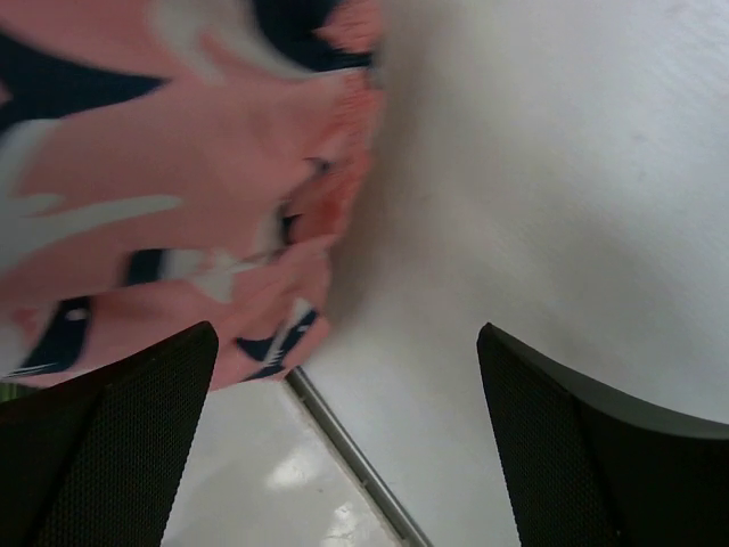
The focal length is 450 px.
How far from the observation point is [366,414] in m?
0.373

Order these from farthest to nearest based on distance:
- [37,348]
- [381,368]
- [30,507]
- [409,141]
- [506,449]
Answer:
[381,368]
[409,141]
[37,348]
[506,449]
[30,507]

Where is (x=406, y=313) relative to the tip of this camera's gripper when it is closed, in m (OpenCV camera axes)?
(0.036, 0.008, 0.174)

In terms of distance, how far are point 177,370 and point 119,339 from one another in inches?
2.70

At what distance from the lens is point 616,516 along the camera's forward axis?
2.71 inches

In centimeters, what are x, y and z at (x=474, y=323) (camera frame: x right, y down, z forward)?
(7.1, 2.8, 29.1)

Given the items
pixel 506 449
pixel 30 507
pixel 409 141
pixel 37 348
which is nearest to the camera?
pixel 30 507

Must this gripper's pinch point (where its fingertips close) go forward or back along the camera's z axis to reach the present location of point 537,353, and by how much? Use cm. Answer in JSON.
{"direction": "back", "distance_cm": 3.7}

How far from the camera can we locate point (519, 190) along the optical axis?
9.98 inches

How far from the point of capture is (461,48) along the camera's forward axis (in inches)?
10.02

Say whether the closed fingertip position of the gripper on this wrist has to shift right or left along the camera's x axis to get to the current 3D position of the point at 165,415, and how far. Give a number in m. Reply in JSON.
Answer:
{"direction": "left", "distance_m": 0.044}

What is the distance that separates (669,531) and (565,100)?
0.721 ft

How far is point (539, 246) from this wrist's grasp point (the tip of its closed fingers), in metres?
0.154

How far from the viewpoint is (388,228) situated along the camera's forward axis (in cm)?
31.5

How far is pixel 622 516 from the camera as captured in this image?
67 millimetres

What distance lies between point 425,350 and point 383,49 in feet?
0.669

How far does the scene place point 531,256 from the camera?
0.848ft

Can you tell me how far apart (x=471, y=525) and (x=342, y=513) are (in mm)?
134

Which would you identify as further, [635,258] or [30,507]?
[635,258]

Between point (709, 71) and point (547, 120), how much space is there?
0.226 feet

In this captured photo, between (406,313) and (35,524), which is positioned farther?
(406,313)

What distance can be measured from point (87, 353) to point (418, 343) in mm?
214

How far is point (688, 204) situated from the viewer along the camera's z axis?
0.208 meters

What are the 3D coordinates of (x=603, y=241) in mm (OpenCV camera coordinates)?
(125, -21, 233)

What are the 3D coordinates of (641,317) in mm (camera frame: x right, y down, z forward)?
(144, 19, 230)

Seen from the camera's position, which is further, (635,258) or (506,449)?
(635,258)

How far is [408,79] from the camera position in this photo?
0.279 meters
